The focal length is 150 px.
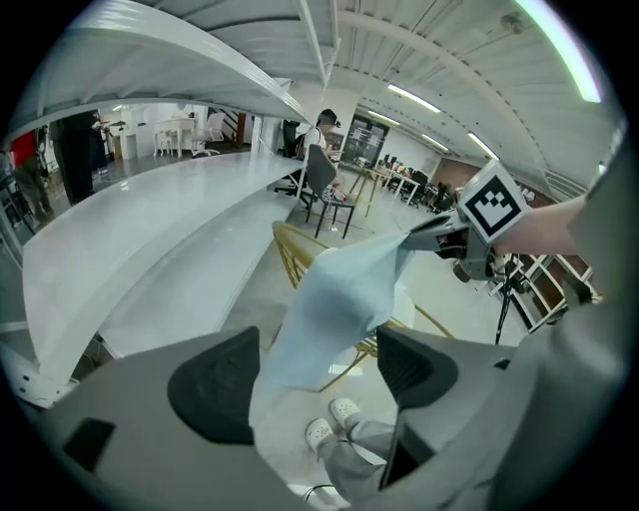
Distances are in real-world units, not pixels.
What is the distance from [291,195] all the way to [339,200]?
0.95m

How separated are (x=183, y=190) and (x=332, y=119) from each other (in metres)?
1.80

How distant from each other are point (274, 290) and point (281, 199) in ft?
3.67

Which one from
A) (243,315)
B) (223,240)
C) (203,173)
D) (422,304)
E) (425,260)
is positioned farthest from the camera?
(425,260)

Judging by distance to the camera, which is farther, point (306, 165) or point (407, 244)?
point (306, 165)

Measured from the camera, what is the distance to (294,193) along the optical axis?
199.0 centimetres

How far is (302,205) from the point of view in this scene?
2021 millimetres

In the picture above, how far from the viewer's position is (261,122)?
124.0cm

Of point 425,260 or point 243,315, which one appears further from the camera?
point 425,260

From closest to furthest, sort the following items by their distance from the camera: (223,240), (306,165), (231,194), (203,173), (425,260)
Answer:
(231,194)
(203,173)
(223,240)
(306,165)
(425,260)

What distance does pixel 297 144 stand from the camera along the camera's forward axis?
1603 millimetres

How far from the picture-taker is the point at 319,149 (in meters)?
1.00

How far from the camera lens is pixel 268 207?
141.6cm

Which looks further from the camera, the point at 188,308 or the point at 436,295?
the point at 436,295

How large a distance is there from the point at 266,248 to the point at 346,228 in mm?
913

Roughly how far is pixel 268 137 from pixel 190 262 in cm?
149.7

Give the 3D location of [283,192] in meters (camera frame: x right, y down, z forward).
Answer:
(-0.517, -0.882, 2.067)

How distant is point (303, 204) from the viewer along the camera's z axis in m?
2.05

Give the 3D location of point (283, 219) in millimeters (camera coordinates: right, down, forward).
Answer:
(-321, -304, 1319)

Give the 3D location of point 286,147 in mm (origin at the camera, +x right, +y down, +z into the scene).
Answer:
(-377, -1223, 1513)

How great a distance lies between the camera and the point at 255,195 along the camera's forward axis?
1.55 m

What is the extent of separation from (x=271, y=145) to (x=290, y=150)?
236 mm

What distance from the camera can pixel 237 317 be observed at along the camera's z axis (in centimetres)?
73.7
